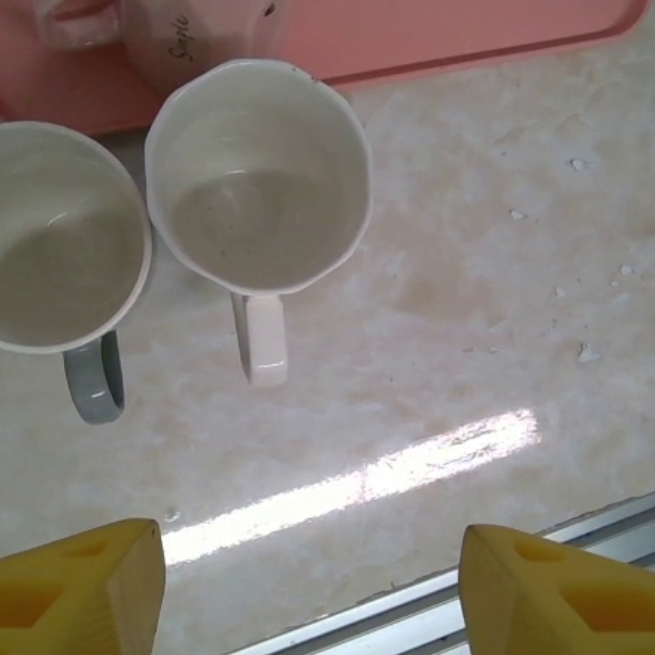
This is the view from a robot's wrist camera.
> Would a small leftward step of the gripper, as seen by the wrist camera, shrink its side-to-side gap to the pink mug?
Yes.
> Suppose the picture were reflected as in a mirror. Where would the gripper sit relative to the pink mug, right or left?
Left.
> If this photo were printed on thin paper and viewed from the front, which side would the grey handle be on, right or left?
Left.
